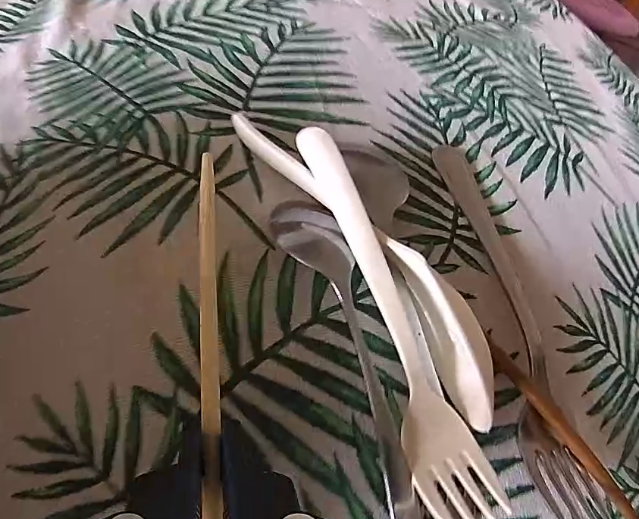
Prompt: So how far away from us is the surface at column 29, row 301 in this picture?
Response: 142 mm

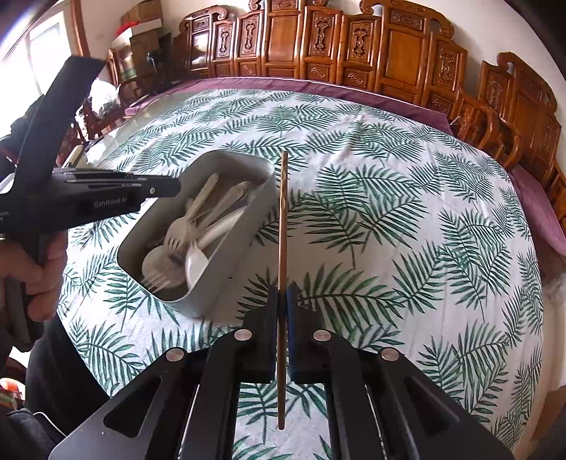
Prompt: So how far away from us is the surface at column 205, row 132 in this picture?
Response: 441 mm

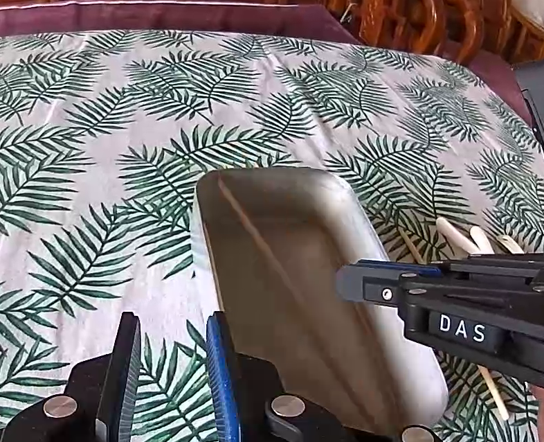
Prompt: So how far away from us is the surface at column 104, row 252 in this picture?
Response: 299 mm

